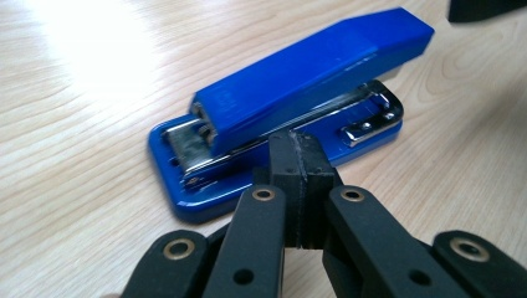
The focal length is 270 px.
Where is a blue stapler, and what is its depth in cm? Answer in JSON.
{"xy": [308, 90], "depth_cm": 10.2}
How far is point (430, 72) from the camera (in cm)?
20.4
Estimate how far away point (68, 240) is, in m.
0.100
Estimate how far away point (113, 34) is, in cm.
17.6
